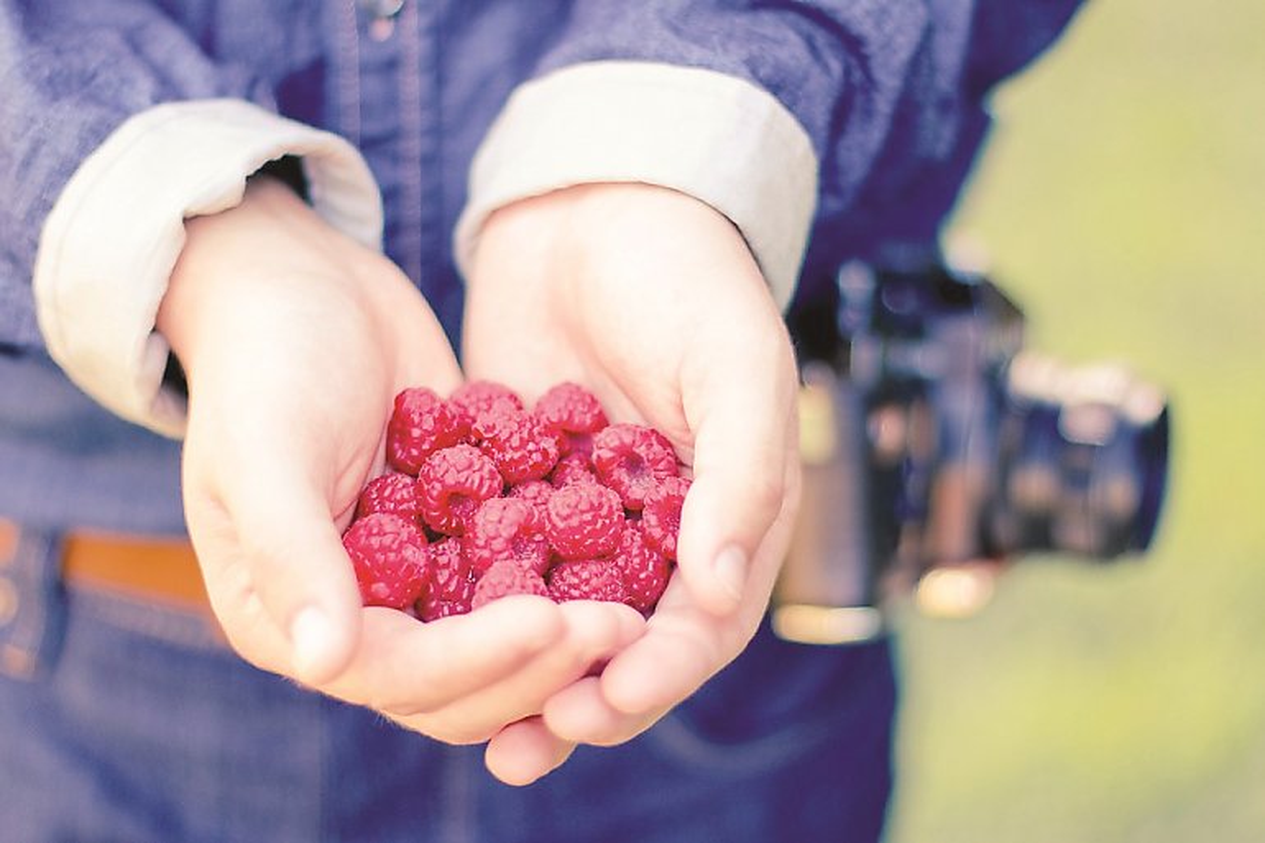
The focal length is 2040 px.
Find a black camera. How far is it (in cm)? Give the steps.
Location: (950, 446)
Edge pixels: (805, 475), (1167, 406)
Apparent size = sqrt((1167 - 805)^2 + (475 - 406)^2) = 369 px
True size ≈ 11.7 cm
Depth = focal length * true size / apparent size = 2040 * 11.7 / 369 = 64.7 cm
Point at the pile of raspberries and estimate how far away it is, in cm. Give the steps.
Location: (515, 503)
Edge pixels: (357, 510), (682, 497)
Apparent size = sqrt((682 - 357)^2 + (510 - 497)^2) = 325 px
True size ≈ 8.8 cm
Depth = focal length * true size / apparent size = 2040 * 8.8 / 325 = 55.2 cm
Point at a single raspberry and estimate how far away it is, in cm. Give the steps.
Location: (388, 559)
Edge pixels: (372, 515), (404, 607)
Apparent size = sqrt((404 - 372)^2 + (607 - 515)^2) = 97 px
True size ≈ 2.5 cm
Depth = focal length * true size / apparent size = 2040 * 2.5 / 97 = 52.6 cm
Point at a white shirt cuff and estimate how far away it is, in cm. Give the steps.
Location: (654, 150)
Edge pixels: (490, 130), (815, 173)
Apparent size = sqrt((815 - 490)^2 + (173 - 130)^2) = 328 px
True size ≈ 9.0 cm
Depth = focal length * true size / apparent size = 2040 * 9.0 / 328 = 56.0 cm
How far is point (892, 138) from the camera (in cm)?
59.8
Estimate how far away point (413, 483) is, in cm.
55.5
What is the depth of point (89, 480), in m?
0.586
